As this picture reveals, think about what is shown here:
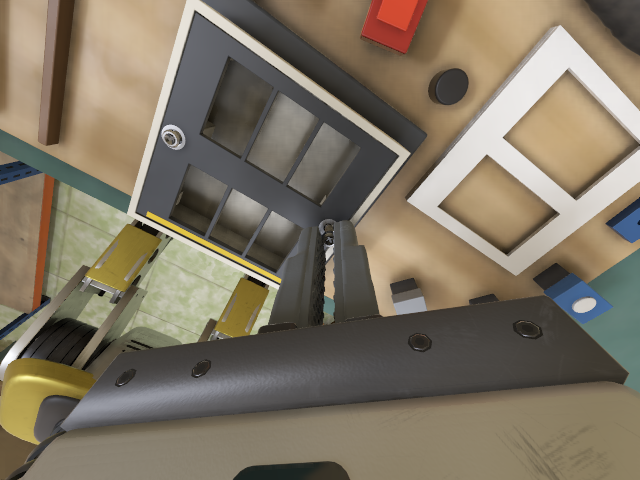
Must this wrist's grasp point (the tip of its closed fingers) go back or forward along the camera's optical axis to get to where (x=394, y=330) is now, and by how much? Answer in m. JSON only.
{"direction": "back", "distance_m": 0.093}

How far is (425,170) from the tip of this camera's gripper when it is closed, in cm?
9.6

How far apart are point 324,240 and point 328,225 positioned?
0.051ft

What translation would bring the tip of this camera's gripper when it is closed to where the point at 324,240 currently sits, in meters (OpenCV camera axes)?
(-0.003, 0.001, -0.003)

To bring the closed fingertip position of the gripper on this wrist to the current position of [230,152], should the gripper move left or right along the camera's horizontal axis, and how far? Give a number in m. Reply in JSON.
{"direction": "left", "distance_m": 0.054}

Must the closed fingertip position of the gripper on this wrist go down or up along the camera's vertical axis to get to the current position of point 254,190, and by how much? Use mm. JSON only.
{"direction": "up", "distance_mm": 28}

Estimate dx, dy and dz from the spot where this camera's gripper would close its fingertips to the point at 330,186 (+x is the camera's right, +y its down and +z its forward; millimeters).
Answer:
(2, -36, 31)

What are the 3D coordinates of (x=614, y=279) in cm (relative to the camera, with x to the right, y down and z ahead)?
(27.3, 3.7, 24.7)

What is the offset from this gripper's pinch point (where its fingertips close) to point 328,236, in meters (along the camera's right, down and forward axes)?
(-0.001, -0.001, -0.004)

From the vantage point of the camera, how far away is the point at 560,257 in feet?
0.735

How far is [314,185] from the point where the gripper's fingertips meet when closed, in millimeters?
49

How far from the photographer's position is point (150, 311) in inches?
55.94

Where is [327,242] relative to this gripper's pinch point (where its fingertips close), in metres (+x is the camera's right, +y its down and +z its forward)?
(-0.001, 0.002, -0.001)

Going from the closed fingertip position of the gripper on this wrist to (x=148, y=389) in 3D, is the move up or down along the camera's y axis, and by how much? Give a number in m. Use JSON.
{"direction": "down", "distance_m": 0.035}

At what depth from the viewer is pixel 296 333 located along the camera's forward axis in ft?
0.216

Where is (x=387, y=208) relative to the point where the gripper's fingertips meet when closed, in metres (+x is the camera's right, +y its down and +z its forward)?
(0.047, -0.024, 0.056)

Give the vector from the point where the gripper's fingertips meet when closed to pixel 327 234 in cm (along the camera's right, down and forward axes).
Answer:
(-0.1, -0.3, -0.4)

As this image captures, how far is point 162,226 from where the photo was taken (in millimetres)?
168
